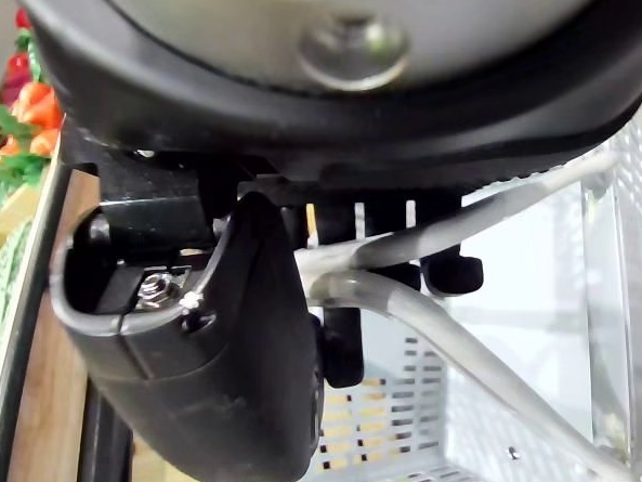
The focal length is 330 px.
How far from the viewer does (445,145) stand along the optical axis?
0.175ft

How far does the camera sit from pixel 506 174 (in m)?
0.067

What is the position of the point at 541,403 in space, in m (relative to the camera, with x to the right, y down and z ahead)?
(0.076, 0.056, 0.112)

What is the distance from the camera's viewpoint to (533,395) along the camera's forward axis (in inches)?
4.33

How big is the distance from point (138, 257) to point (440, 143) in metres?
0.059

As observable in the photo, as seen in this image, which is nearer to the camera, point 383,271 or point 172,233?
point 172,233

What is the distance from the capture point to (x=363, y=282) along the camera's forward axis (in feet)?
0.314

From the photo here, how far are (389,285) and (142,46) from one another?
0.253ft

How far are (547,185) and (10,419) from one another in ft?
1.294

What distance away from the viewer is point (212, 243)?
2.50 inches

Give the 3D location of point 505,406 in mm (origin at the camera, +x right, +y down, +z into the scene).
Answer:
(62, 56, 110)

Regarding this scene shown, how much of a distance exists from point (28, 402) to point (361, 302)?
1.089ft

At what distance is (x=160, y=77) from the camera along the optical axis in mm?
45

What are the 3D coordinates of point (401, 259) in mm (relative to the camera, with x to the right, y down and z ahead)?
(25, 6, 101)

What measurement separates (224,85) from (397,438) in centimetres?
34.8

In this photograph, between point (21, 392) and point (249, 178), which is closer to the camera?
point (249, 178)

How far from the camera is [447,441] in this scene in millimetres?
329

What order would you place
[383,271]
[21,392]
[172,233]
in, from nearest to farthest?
[172,233] < [383,271] < [21,392]

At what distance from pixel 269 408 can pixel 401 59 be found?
0.065 meters

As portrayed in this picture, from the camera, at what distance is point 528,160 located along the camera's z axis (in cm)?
6.1

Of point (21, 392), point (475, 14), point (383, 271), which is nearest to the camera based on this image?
point (475, 14)

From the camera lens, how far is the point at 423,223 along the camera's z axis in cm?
10.3

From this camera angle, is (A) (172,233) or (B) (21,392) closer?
(A) (172,233)
